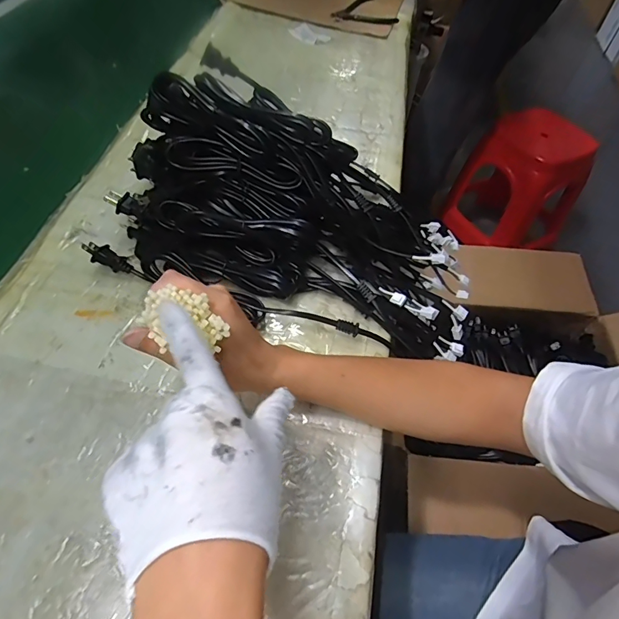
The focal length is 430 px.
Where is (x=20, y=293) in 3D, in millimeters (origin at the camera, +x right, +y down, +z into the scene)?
(-304, -17, 453)

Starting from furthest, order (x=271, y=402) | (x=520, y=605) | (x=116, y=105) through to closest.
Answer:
(x=116, y=105)
(x=520, y=605)
(x=271, y=402)

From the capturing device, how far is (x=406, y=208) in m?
0.582

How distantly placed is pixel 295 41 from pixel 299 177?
1.908 ft

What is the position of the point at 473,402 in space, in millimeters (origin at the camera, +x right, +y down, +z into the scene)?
(142, 81, 373)

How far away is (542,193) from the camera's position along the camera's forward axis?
1403 mm

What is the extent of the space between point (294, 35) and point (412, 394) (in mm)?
823

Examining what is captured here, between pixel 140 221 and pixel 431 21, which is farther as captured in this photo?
pixel 431 21

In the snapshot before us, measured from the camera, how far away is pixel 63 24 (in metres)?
1.057

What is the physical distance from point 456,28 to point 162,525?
1.541 metres

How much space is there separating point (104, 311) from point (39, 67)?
3.175 feet

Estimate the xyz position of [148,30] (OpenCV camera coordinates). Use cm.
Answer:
(-43.4, -75.2, 115.8)

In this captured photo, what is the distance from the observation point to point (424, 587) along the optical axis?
482 millimetres

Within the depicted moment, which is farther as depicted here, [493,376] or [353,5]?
[353,5]

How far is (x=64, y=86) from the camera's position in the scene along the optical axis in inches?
43.89

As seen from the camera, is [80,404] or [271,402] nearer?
[271,402]

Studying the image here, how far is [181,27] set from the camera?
1.178 meters

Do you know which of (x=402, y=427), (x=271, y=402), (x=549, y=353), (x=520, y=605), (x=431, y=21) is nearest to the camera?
(x=271, y=402)

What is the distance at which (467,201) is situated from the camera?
1679 millimetres

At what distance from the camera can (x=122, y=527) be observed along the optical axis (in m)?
0.198

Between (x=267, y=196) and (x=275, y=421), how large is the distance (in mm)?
278

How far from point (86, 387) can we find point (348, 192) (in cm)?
33.7

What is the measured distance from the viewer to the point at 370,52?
872 millimetres
